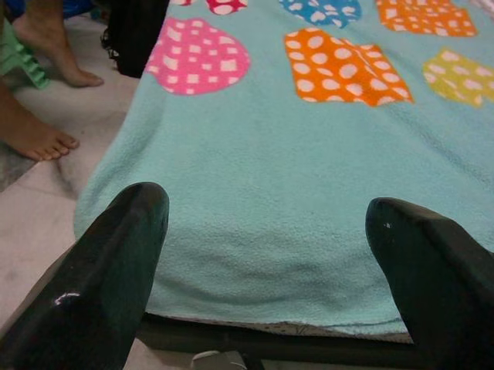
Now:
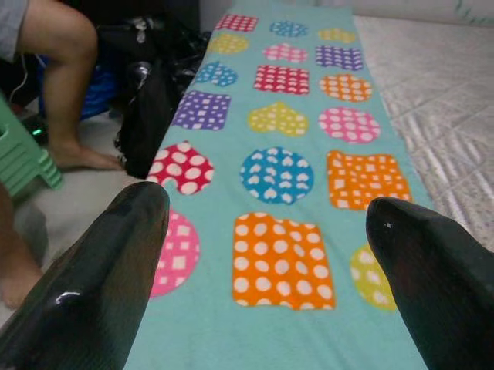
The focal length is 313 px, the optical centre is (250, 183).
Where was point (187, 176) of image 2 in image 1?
[218, 1]
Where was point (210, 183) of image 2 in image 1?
[246, 6]
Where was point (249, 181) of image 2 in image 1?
[290, 8]
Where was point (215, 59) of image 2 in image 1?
out of view
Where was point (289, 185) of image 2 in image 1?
[336, 13]
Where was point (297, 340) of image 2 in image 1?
[381, 127]
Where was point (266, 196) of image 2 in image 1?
[313, 19]
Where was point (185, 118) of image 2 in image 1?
out of view
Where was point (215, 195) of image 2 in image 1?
[255, 16]
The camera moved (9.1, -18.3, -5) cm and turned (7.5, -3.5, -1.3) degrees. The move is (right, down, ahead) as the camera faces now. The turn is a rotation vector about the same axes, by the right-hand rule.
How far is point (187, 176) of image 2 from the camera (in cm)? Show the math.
Match in image 1: (218, 1)
Lens distortion: small
Corrected for the turn = (218, 1) rotated by (-7.5, 3.5, 1.3) degrees = (242, 52)
Shift in y = 52 - 176 = -124 px
Pixels from centre = 52 - 183 = -131 px
Depth = (focal length * move down - pixels from centre * move ahead) / shift = (313 * (-18.3) - (-131) * (-5)) / (-124) = (-5727.9 - 655) / (-124) = -6382.9 / (-124) = 51.5 cm
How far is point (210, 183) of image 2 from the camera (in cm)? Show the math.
Match in image 1: (246, 6)
Lens distortion: small
Corrected for the turn = (246, 6) rotated by (-7.5, 3.5, 1.3) degrees = (268, 57)
Shift in y = 57 - 183 = -126 px
Pixels from centre = 57 - 183 = -126 px
Depth = (focal length * move down - pixels from centre * move ahead) / shift = (313 * (-18.3) - (-126) * (-5)) / (-126) = (-5727.9 - 630) / (-126) = -6357.9 / (-126) = 50.5 cm
